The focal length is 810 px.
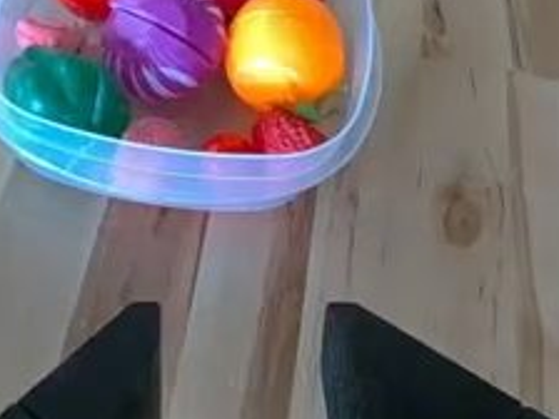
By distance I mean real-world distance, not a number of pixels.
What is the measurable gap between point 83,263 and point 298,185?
0.292ft

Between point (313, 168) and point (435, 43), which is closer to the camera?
point (313, 168)

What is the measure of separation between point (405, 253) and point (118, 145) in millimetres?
128

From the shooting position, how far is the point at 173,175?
306 millimetres

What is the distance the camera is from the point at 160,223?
327mm

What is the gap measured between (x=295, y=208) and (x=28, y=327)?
0.397 feet

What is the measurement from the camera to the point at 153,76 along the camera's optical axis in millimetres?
326

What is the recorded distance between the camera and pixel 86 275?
0.31 meters

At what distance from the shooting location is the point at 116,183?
309 millimetres

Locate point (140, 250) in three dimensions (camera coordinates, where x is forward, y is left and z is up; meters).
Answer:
(0.319, 0.056, -0.016)

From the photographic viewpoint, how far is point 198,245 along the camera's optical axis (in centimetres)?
32.5

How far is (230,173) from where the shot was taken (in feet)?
1.00

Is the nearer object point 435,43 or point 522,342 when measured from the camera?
point 522,342

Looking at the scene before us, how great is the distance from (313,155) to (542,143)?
0.451ft

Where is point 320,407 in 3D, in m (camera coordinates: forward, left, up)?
(0.298, -0.014, -0.072)

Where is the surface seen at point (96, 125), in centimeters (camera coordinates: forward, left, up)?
(31.2, 7.3, 3.3)

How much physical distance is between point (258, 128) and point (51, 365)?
124 mm

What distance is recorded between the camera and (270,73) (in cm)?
32.9

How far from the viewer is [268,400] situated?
0.30 meters

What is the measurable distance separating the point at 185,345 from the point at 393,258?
3.76 inches
